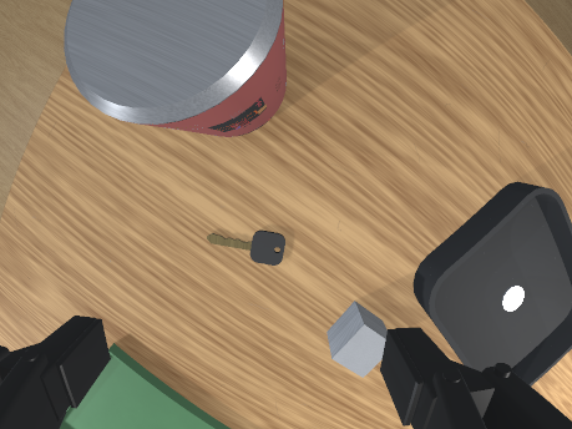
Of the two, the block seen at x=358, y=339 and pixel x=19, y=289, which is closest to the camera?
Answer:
The block seen at x=358, y=339
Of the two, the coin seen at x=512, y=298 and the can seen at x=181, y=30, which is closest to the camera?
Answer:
The can
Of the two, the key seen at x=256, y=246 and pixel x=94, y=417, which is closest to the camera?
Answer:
The key seen at x=256, y=246
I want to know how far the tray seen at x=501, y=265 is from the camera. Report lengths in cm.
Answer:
21.2 centimetres
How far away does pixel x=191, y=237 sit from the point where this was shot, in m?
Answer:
0.214 metres
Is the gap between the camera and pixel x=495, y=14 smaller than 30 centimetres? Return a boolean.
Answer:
True
